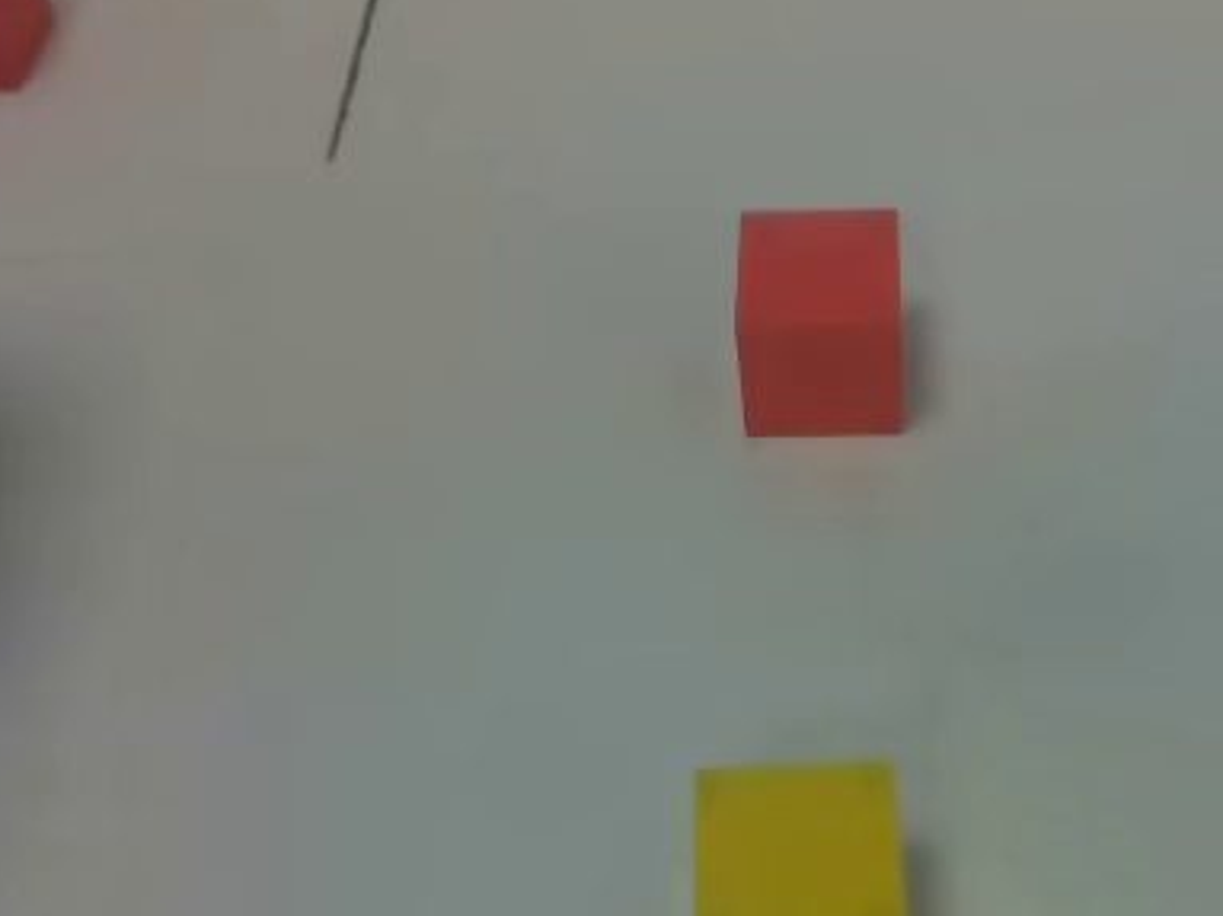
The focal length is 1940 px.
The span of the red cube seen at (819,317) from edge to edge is 0.041m.
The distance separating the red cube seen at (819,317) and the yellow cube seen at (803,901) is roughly 0.159m.
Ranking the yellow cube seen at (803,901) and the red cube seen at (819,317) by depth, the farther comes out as the red cube.
